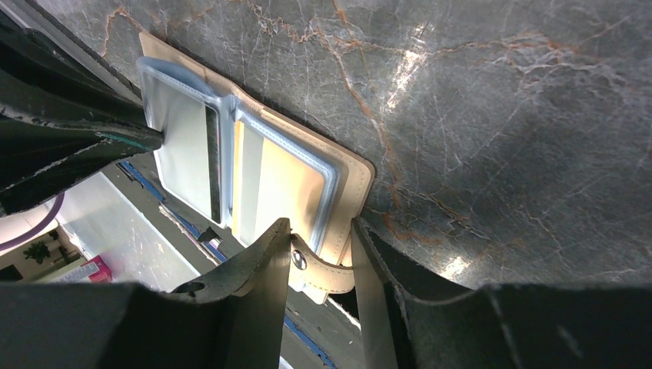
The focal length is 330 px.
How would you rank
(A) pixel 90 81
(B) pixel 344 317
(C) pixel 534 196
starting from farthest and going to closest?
(B) pixel 344 317
(A) pixel 90 81
(C) pixel 534 196

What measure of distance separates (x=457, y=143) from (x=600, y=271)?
56 mm

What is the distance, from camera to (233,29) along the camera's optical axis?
14.7 cm

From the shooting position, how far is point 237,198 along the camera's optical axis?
0.188 meters

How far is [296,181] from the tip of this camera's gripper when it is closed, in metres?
0.022

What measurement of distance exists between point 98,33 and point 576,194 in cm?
28.9

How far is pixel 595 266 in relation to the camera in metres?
0.098

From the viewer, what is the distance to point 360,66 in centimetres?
11.6

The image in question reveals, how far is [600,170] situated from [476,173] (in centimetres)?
3.1

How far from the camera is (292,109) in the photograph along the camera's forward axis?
0.478 feet

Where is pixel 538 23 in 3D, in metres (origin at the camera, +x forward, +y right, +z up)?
(0.081, 0.053, 0.040)

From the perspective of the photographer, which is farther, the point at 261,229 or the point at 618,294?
the point at 261,229

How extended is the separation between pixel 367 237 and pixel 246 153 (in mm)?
80

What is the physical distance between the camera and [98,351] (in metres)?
0.030

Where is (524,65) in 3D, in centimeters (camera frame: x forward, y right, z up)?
(8.7, 5.3, 3.2)

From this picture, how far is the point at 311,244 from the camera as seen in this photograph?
0.543ft

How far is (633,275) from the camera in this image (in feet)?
0.303

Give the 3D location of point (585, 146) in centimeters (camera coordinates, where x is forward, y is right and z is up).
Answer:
(8.6, 6.8, 1.0)

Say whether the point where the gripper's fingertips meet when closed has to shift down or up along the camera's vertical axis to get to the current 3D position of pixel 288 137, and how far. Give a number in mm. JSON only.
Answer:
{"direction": "up", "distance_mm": 38}

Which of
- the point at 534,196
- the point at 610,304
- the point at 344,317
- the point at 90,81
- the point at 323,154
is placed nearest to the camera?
the point at 610,304

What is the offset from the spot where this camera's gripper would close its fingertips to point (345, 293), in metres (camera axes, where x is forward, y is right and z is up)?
(0.036, 0.013, -0.043)

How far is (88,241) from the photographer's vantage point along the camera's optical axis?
0.617 m

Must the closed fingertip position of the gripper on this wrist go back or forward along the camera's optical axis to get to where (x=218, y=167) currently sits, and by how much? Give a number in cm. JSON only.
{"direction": "forward", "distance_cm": 3.3}

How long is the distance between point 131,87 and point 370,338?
237 millimetres

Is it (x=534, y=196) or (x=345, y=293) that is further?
(x=345, y=293)

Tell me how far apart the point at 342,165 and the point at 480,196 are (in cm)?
5.3
